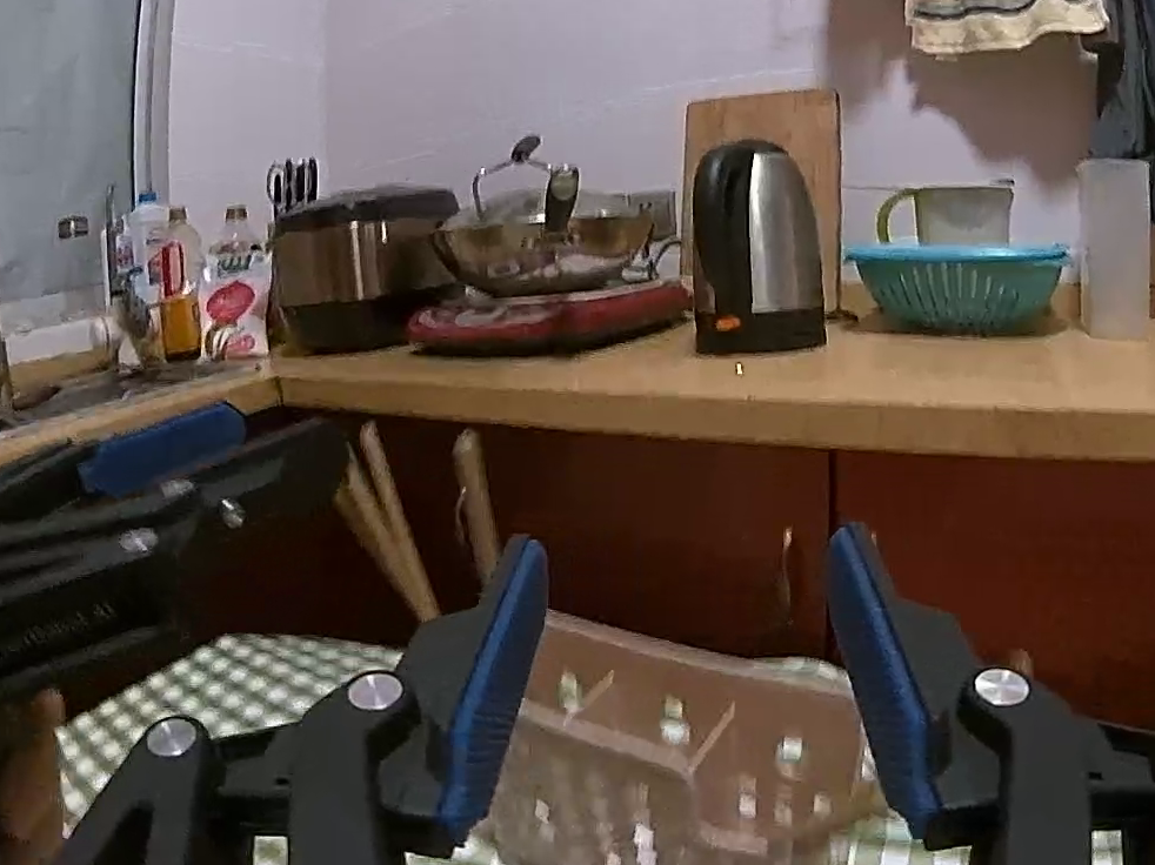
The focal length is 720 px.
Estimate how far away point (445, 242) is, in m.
0.92
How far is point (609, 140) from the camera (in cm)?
122.0
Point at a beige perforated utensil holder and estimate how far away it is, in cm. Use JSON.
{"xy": [675, 791], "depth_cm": 23.1}
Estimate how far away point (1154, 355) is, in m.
0.64
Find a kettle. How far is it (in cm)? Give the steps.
Location: (753, 218)
Endpoints: (695, 248), (818, 243)
Span in the image = sqrt((818 - 695)^2 + (248 - 243)^2) = 123 px
True span ≈ 13.6 cm
Depth = focal length * true span / span in the image = 720 * 13.6 / 123 = 79.6 cm
